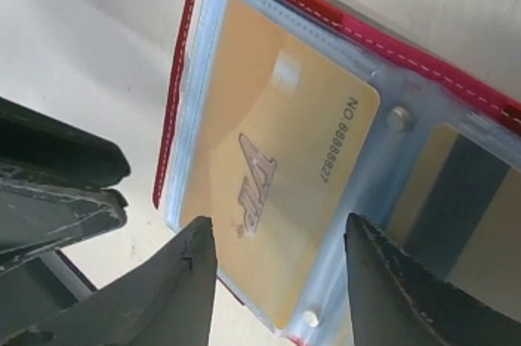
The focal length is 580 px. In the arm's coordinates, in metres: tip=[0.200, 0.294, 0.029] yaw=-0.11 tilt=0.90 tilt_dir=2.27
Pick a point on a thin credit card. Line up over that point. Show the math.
Thin credit card: pixel (490, 231)
Going straight down, the gripper lands at: (311, 216)
Offset right in the picture ≈ 0.048 m
Offset up in the picture ≈ 0.009 m (measured in the arm's xy plane; from this camera angle, the point appears below the landing spot)
Picture right, in the arm's axes = (cos(yaw), sin(yaw)) = (cos(-0.11), sin(-0.11)) = (0.994, -0.110)
Picture up, in the arm's axes = (-sin(yaw), cos(yaw)) = (0.110, 0.994)
Move = offset right * picture right + offset up * picture up = 0.048 * (0.994, -0.110) + 0.009 * (0.110, 0.994) = (0.049, 0.004) m
New position = tip + move = (0.200, 0.294) + (0.049, 0.004) = (0.249, 0.298) m
Distance to move = sqrt(0.049^2 + 0.004^2) = 0.049 m
Lined up to begin with (within 0.02 m)? 0.049 >= 0.02, so no
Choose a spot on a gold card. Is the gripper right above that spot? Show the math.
Gold card: pixel (287, 120)
Going straight down, the gripper lands at: (311, 216)
Offset right in the picture ≈ -0.008 m
Offset up in the picture ≈ 0.025 m
Picture right, in the arm's axes = (cos(yaw), sin(yaw)) = (cos(-0.11), sin(-0.11)) = (0.994, -0.110)
Picture up, in the arm's axes = (-sin(yaw), cos(yaw)) = (0.110, 0.994)
Move = offset right * picture right + offset up * picture up = -0.008 * (0.994, -0.110) + 0.025 * (0.110, 0.994) = (-0.005, 0.026) m
New position = tip + move = (0.200, 0.294) + (-0.005, 0.026) = (0.195, 0.320) m
Distance to move = sqrt((-0.005)^2 + 0.026^2) = 0.026 m
Lined up (within 0.02 m)? 0.026 >= 0.02, so no
